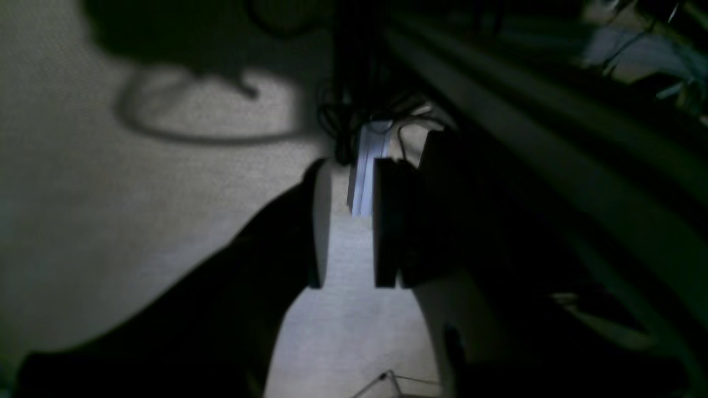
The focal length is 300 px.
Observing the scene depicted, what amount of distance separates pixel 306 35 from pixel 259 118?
0.144 m

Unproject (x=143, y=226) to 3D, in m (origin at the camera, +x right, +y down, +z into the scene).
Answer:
(-0.400, 0.054, 0.576)

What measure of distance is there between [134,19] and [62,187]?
324mm

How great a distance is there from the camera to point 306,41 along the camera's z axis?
426mm

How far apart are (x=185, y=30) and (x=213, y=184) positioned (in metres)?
0.241

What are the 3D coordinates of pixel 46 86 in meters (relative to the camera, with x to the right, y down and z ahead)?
(-0.435, -0.159, 0.427)

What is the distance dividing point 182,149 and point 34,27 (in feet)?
0.731

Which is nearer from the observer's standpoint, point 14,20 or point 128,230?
point 14,20

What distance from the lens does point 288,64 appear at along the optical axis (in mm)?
440

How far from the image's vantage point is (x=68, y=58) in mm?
412

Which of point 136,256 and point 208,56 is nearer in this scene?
point 208,56

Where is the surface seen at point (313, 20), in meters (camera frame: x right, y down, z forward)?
(-0.055, -0.243, 0.412)

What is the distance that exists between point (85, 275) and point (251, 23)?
2.045 ft

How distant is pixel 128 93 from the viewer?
44.4cm

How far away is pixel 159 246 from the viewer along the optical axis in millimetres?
606

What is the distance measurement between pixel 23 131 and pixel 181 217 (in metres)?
0.251

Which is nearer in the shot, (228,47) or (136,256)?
(228,47)

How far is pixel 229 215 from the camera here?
57.6 centimetres

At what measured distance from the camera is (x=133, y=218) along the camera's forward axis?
56.3 centimetres

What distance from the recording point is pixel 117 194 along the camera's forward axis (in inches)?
20.99

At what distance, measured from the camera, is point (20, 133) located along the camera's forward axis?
45.8 cm
